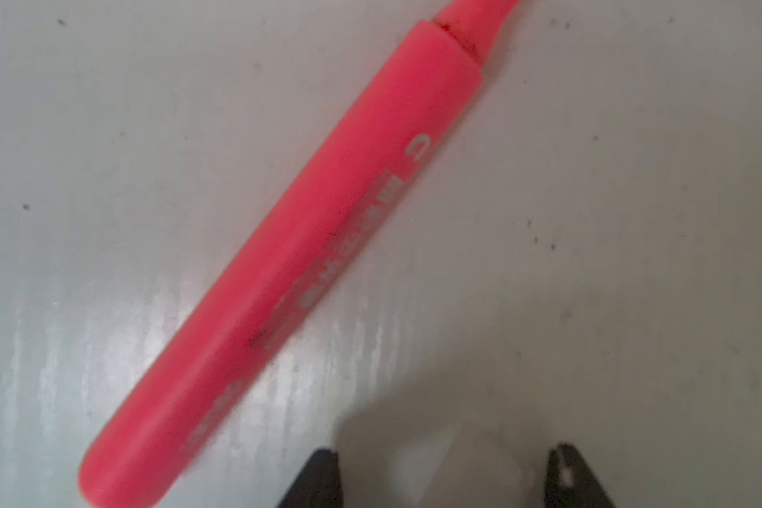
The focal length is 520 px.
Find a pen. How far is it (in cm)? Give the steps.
Location: (340, 198)
Edge pixels: (288, 189), (361, 246)
Size in pixels = √((361 - 288)² + (246 - 189)²) = 93 px
Physical size ≈ 1.5 cm
Distance = focal length × physical size / size in pixels = 520 × 1.5 / 93 = 8.4 cm
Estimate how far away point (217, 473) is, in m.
0.098
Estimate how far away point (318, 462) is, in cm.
8.6
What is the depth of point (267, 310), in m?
0.086
